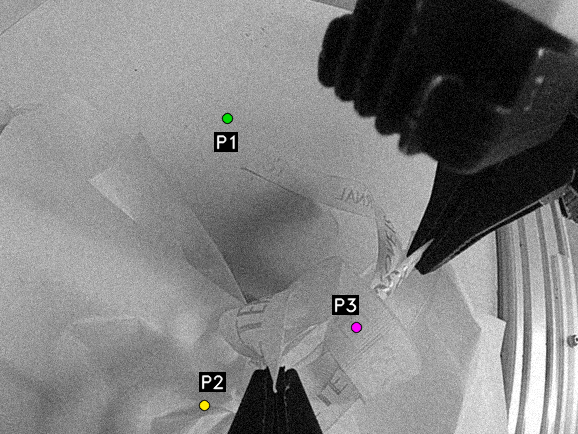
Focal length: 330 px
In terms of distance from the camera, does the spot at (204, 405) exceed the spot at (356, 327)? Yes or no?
Yes.
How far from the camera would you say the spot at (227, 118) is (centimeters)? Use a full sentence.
The spot at (227, 118) has a depth from the camera of 28.0 cm.
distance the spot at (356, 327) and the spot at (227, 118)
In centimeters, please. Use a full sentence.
The spot at (356, 327) and the spot at (227, 118) sit about 23.2 cm from each other.
